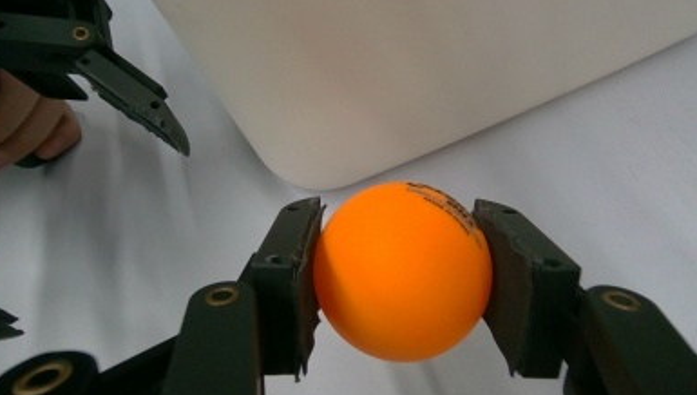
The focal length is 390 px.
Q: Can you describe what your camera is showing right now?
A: A dark gripper is holding an orange ball above a pale surface, with a flat off-white object with a rounded corner behind it and part of another dark gripper and a person's fingers at the left.
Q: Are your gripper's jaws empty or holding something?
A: Holding something
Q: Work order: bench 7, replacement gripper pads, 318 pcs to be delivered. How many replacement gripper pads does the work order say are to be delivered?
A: The work order says 318 pieces are to be delivered.
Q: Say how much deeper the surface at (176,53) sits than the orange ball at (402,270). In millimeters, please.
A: 186 mm
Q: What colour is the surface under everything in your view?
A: White or pale grey
